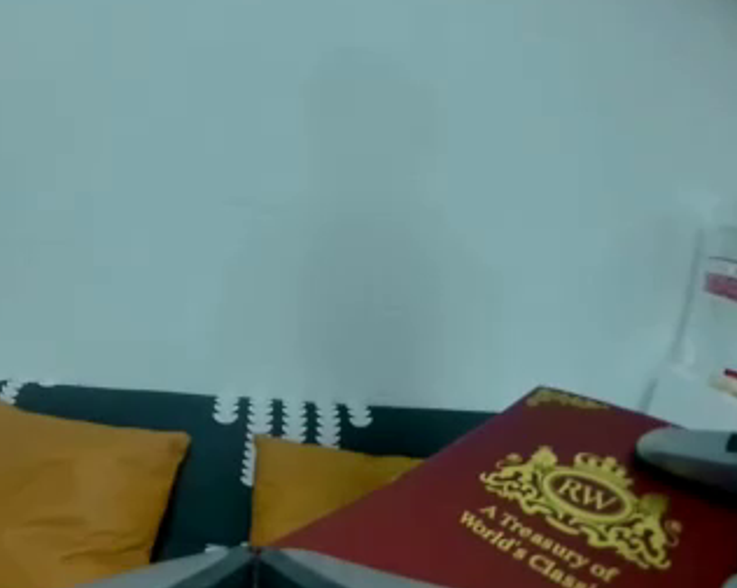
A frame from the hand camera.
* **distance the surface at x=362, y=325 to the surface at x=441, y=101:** 43.9 centimetres
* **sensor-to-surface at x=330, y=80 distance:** 59.4 centimetres
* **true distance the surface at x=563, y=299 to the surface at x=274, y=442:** 69.1 centimetres
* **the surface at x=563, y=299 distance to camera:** 80.5 centimetres
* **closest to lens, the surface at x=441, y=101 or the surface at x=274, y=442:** the surface at x=274, y=442
